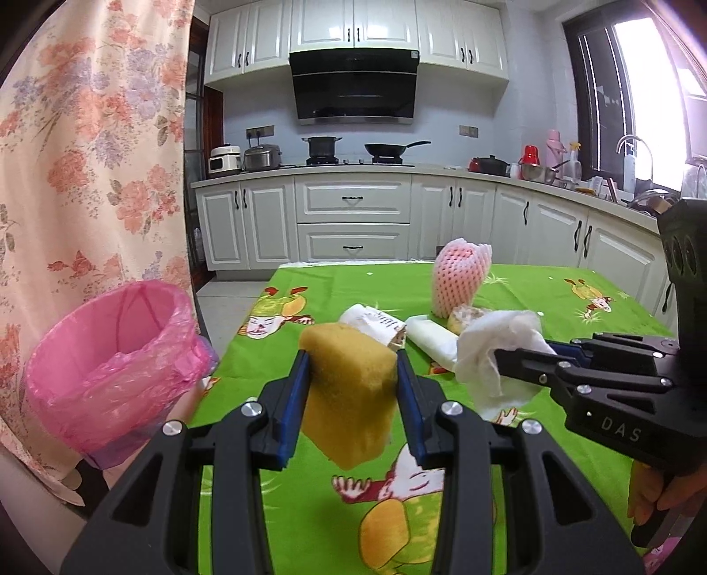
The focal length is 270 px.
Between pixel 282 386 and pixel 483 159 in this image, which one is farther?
pixel 483 159

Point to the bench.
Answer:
(582,464)

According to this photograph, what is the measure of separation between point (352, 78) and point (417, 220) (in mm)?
1157

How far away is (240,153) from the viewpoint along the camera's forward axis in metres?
1.781

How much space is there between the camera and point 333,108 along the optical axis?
1.734 meters

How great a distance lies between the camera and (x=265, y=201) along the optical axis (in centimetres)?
166.9

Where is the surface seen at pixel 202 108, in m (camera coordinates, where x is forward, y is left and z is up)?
(1.665, 1.272, 1.549)

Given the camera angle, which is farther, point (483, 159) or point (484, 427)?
point (483, 159)

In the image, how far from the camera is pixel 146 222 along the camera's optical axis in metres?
0.454

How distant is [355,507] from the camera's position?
14.7 centimetres

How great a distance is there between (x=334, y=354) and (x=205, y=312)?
5.679 ft

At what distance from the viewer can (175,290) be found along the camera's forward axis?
270 millimetres

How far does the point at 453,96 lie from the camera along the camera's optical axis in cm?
172.1

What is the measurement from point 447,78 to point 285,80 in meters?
1.307

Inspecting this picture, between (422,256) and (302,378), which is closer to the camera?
(302,378)

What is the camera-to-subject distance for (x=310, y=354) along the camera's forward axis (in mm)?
117

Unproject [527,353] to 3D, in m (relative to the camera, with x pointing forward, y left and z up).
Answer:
(0.129, -0.099, -0.035)

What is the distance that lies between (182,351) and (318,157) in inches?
71.29
